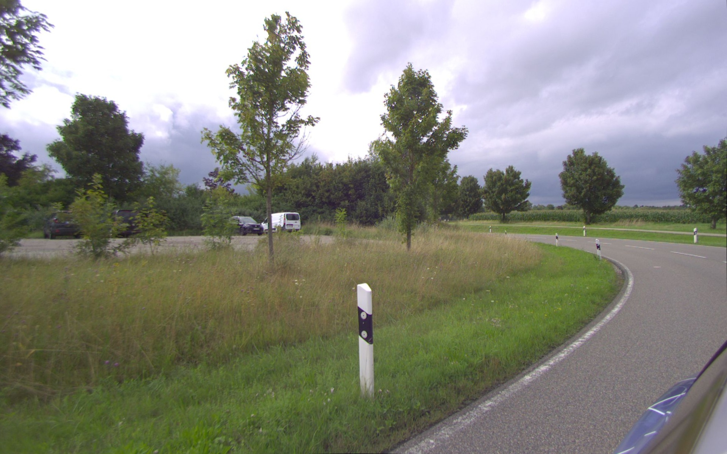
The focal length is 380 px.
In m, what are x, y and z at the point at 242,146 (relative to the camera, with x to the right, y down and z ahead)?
(-2.89, -1.83, 9.33)

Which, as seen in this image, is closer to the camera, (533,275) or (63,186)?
(533,275)

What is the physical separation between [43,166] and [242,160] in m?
31.0

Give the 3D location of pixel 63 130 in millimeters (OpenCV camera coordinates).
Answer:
(-24409, -7346, 31026)

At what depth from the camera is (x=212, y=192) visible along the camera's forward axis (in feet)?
132

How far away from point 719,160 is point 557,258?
3070 cm

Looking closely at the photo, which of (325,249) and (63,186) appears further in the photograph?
(63,186)

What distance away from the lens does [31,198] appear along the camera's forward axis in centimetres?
2893

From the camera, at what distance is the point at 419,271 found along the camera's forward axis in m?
9.95

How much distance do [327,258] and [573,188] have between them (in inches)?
2049

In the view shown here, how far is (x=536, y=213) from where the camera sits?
76495 millimetres

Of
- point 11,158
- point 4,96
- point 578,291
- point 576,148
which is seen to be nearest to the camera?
point 4,96

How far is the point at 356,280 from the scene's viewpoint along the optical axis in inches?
351

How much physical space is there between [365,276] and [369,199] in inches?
1129

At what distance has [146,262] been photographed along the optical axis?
10.2 metres

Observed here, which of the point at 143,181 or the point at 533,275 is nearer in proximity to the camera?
the point at 533,275

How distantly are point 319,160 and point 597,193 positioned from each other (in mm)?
39918

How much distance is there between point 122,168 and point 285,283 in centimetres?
3007

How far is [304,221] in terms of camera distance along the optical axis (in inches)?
1490

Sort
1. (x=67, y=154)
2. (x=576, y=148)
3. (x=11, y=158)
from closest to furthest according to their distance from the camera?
(x=67, y=154)
(x=11, y=158)
(x=576, y=148)

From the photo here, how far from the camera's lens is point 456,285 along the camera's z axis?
944 centimetres

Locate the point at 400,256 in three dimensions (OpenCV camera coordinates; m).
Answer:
(1.48, 1.15, 13.32)

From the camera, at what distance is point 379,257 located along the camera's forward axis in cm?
1154
